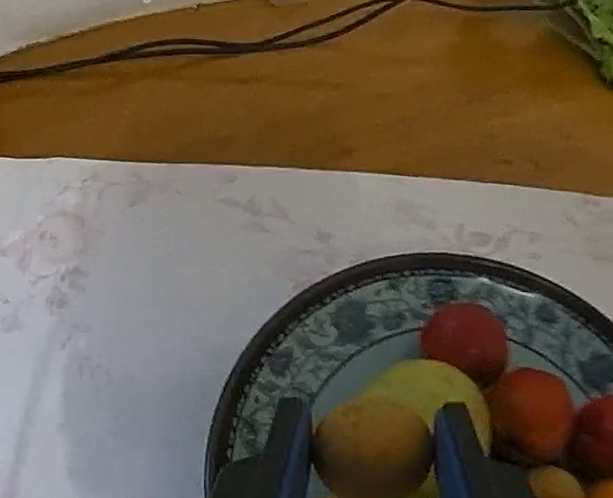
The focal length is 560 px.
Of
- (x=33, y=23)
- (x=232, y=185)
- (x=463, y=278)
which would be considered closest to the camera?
(x=463, y=278)

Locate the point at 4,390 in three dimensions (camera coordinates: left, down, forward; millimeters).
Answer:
(110, 49, 175)

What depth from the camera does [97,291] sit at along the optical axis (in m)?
0.21

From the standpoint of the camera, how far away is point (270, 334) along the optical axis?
0.18m

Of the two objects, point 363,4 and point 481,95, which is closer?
point 481,95

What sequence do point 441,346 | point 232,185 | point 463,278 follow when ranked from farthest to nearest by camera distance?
point 232,185 > point 463,278 > point 441,346

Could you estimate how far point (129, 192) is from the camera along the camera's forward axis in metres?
0.25

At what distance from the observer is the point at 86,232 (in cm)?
23.0

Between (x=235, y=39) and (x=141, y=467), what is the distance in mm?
292

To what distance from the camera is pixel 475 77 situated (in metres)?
0.37

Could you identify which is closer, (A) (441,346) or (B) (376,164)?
(A) (441,346)

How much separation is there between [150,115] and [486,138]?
0.20m

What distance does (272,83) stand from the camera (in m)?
0.33

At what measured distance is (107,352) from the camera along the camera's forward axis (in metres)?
0.19

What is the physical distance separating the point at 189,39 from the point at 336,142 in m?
0.13

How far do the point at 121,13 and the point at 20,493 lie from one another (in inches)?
13.20

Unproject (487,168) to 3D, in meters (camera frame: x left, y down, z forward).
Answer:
(-0.101, -0.046, 0.298)

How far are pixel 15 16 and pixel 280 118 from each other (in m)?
0.21

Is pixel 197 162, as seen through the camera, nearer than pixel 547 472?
No

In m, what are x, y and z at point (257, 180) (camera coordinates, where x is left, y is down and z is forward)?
(0.024, -0.033, 0.266)

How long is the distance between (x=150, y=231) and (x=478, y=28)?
0.33 m

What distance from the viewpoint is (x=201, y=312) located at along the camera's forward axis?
20.9cm

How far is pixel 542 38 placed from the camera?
0.43 metres
